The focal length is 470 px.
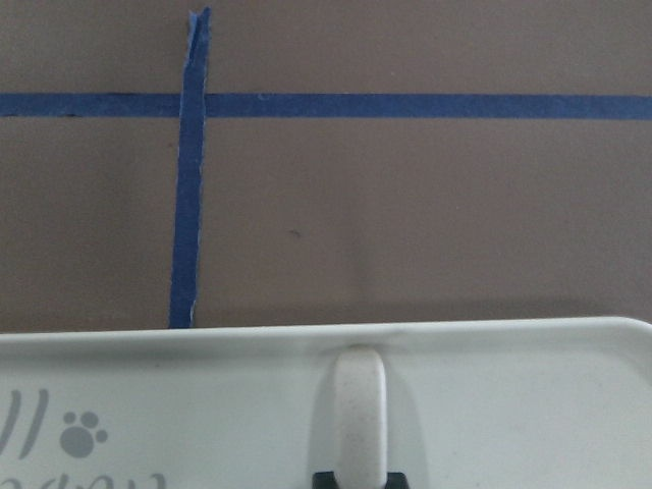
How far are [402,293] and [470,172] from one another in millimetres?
54

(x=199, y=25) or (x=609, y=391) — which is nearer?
(x=609, y=391)

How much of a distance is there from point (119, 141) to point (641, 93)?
0.206 meters

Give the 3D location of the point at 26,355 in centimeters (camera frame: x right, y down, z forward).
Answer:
(-10.4, 3.8, 16.4)

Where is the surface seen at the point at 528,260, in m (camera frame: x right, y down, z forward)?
(0.075, 0.005, 0.177)

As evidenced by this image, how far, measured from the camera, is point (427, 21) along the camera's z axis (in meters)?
0.192

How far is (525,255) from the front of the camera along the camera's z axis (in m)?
0.177

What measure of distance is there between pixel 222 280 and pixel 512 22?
0.155 m

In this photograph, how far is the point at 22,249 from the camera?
0.582 feet

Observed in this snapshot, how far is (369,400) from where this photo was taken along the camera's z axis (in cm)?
15.7

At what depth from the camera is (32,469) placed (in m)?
0.161

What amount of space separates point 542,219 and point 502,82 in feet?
0.187

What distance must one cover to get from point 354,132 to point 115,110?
9.4cm

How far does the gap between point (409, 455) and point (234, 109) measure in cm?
14.3

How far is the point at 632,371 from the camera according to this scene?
16.5cm

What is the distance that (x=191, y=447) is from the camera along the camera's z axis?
163mm

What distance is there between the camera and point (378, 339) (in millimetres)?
166

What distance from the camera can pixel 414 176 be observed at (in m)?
0.182

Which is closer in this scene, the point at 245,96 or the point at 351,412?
the point at 351,412

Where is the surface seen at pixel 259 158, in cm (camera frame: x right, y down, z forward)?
(-2.6, -3.4, 18.3)

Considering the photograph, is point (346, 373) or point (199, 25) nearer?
point (346, 373)
